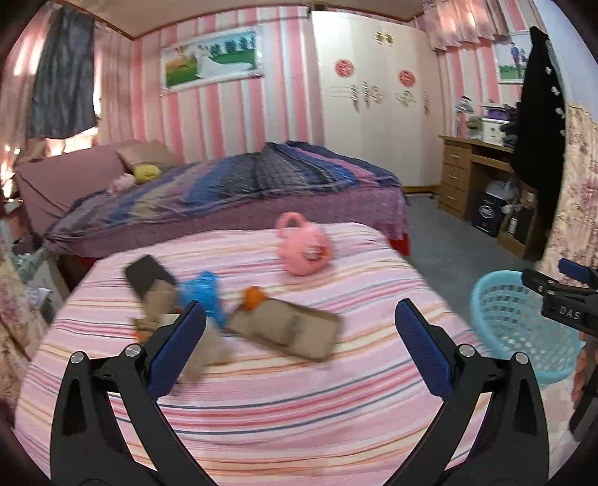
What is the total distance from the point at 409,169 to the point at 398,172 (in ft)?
0.479

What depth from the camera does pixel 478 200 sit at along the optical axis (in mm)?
1517

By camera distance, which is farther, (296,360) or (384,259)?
(384,259)

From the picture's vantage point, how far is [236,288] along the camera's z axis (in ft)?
1.164

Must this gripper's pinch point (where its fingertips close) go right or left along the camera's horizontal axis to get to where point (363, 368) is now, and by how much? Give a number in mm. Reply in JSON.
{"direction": "right", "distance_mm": 69}

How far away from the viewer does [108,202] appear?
107.9 centimetres

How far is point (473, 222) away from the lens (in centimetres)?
159.3

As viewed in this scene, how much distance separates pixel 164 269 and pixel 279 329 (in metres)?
0.276

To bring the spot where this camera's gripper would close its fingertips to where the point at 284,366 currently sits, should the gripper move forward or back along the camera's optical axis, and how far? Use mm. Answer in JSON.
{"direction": "forward", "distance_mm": 95}

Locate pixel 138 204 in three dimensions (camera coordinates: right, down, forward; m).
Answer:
(-0.799, -0.166, 0.938)

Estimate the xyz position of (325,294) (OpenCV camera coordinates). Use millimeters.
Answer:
(39, 82, 328)

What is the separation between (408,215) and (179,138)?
8.983 ft

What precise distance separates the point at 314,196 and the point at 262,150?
1.823 m

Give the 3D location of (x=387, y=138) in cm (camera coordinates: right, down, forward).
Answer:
(95.0, -107.1, 220.9)

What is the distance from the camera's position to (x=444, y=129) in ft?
7.249

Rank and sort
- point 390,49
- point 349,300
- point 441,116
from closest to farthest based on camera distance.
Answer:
point 349,300 → point 390,49 → point 441,116

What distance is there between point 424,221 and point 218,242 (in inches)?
69.47

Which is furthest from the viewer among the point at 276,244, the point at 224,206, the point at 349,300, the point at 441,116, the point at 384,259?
the point at 441,116

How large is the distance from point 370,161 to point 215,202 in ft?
6.245

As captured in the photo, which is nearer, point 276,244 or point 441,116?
point 276,244

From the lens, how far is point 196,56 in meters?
1.984

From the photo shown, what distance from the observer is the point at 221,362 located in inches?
8.97

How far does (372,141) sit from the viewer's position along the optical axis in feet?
7.225

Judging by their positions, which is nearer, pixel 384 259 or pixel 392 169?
pixel 384 259

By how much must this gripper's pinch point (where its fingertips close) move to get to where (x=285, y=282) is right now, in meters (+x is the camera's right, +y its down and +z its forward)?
(-0.022, 0.037, 0.235)

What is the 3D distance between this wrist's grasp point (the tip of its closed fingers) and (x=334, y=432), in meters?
0.144

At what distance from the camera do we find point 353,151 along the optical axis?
7.303ft
